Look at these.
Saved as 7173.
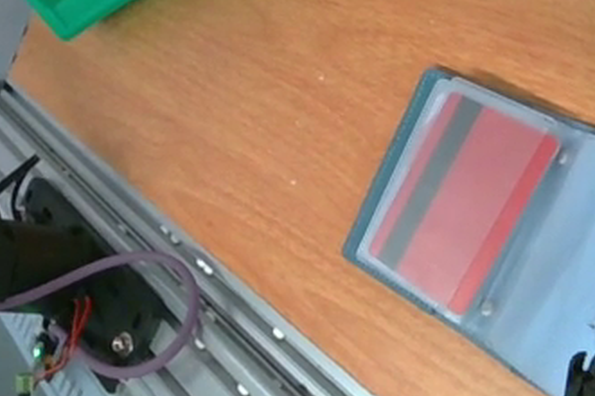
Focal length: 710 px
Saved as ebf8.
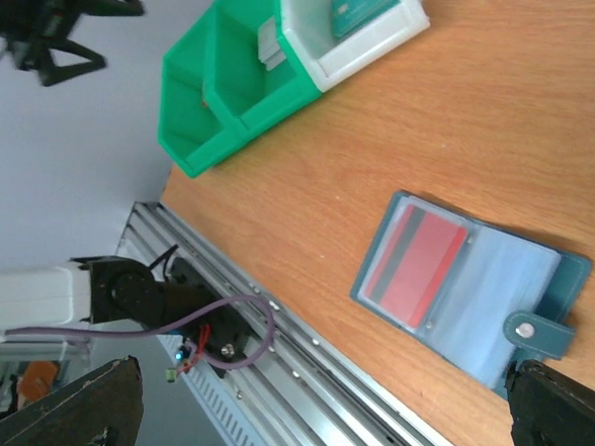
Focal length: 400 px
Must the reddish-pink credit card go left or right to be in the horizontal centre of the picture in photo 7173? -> left
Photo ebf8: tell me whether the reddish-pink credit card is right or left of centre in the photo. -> right
